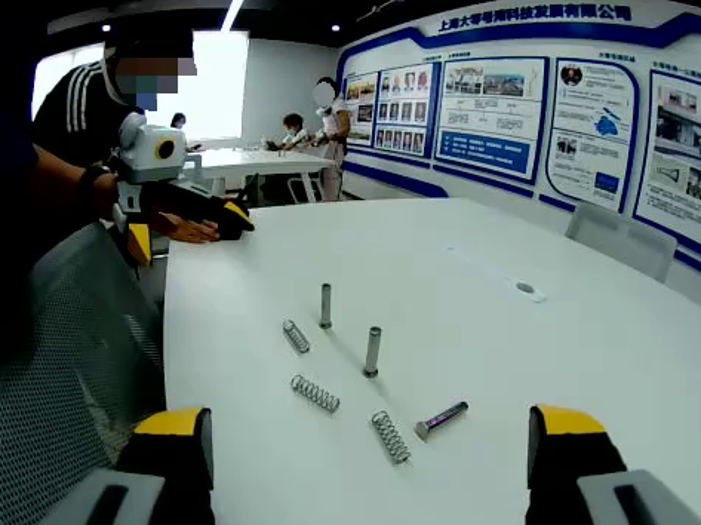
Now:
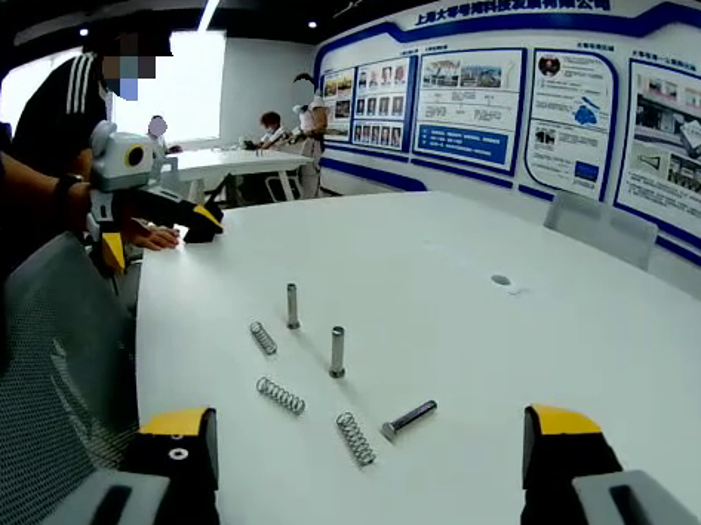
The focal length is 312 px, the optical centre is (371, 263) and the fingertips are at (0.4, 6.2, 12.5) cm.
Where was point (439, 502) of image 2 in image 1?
[470, 499]
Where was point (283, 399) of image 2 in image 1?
[318, 397]
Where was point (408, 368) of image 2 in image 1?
[439, 369]
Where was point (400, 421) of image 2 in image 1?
[434, 421]
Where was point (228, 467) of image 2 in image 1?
[253, 464]
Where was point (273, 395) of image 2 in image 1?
[307, 392]
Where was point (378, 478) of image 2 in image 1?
[411, 476]
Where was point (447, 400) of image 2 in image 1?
[476, 399]
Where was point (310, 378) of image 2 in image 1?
[344, 377]
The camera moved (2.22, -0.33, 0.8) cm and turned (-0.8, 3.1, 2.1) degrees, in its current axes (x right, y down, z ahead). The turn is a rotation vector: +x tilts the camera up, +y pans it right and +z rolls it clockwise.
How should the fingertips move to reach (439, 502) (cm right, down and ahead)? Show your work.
In image 1: (470, 499)
Lens distortion: too large to triangulate
Depth: about 18.6 cm
Right of the camera: about 5.3 cm
Down from the camera: about 18.5 cm
Offset = (right, down, depth) - fingertips = (5.3, 18.5, 18.6) - (0.4, 6.2, 12.5) = (4.9, 12.3, 6.1) cm
Is that point where the fingertips would close? no
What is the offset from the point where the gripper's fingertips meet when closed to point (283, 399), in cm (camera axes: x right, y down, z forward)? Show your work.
In image 1: (318, 397)
Lens distortion: too large to triangulate
Depth: about 26.3 cm
Right of the camera: about -8.2 cm
Down from the camera: about 12.7 cm
Offset = (right, down, depth) - fingertips = (-8.2, 12.7, 26.3) - (0.4, 6.2, 12.5) = (-8.6, 6.5, 13.8) cm
Is that point where the fingertips would close? no
